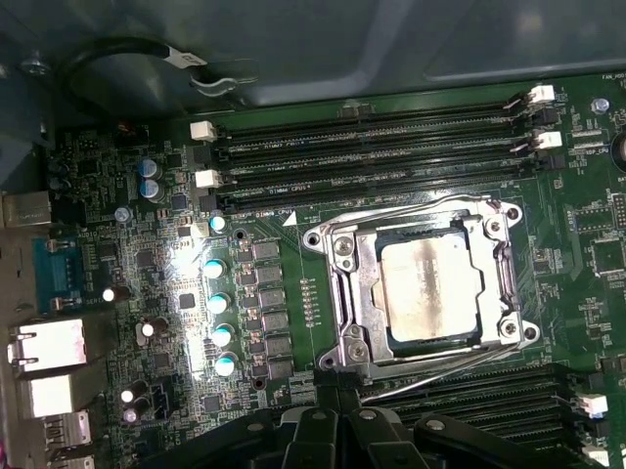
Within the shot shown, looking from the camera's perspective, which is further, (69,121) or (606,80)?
(606,80)

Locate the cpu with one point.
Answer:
(430, 294)

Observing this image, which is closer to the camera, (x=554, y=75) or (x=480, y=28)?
(x=480, y=28)

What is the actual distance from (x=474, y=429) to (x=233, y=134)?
0.475 ft

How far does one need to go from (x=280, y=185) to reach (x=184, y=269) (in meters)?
0.06

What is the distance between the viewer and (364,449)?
0.09 m

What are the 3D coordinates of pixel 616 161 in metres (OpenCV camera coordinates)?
(0.148, -0.038, 0.186)

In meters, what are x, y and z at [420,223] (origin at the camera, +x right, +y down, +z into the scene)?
(0.049, -0.007, 0.176)

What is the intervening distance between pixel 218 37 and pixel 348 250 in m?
0.10

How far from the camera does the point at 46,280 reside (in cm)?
15.9

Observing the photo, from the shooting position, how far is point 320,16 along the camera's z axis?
124 mm

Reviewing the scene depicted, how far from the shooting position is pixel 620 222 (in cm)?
18.6

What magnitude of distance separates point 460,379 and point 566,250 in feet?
0.26

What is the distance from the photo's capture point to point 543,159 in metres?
0.17

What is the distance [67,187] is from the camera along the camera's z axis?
0.561 ft

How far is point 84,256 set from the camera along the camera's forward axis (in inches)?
6.74

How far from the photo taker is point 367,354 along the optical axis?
0.561 ft
